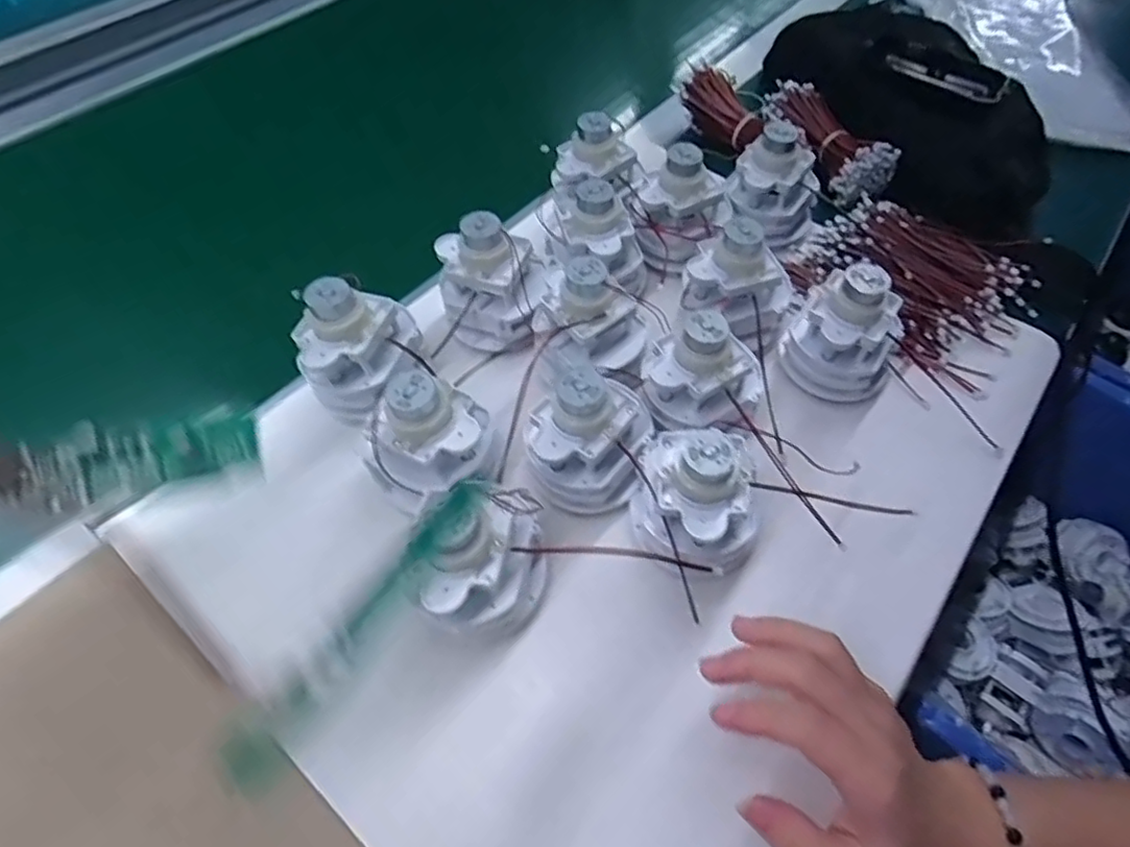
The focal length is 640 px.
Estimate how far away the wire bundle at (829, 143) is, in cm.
53.0
